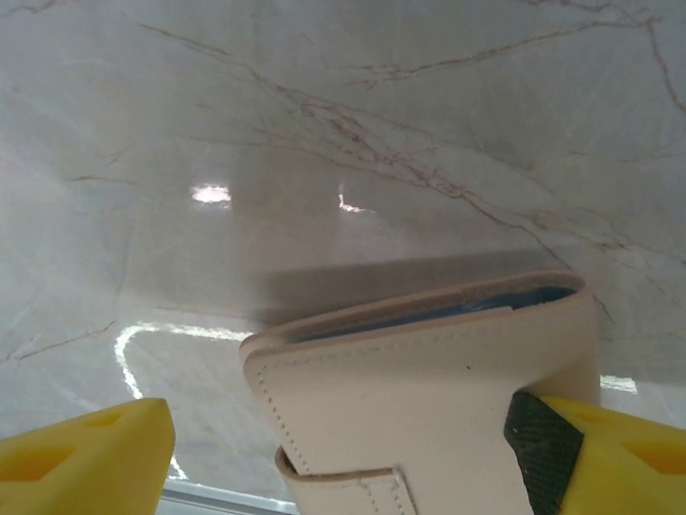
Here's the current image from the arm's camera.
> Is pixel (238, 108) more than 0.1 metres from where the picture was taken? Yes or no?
No.
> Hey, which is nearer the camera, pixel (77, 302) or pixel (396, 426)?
Pixel (396, 426).
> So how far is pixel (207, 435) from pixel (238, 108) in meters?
0.116 metres.
